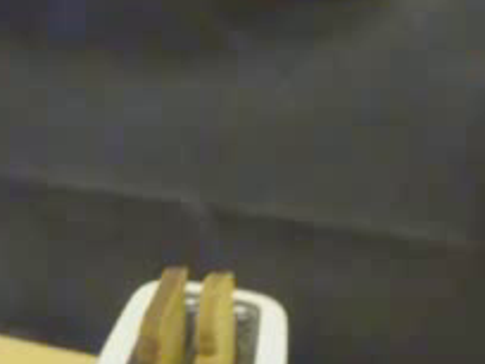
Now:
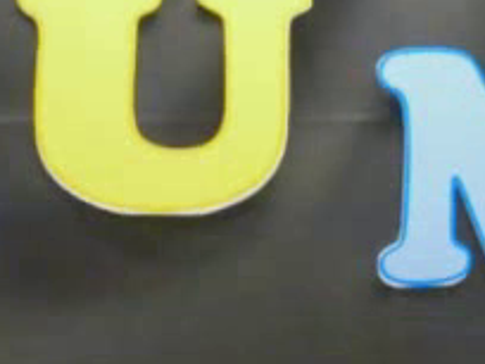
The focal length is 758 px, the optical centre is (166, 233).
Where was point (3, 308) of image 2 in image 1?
[85, 61]
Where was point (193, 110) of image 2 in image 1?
out of view
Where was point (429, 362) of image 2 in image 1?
out of view
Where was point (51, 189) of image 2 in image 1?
out of view
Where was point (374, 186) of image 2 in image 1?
out of view
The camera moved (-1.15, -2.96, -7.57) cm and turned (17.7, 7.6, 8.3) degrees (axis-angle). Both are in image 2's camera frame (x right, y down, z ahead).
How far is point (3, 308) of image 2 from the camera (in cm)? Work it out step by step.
Same point in image 1: (85, 61)
Lens distortion: too large to triangulate
Depth: about 90.6 cm
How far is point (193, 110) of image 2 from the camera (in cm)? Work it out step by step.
Same point in image 1: out of view, so can't triangulate
Depth: about 91.2 cm
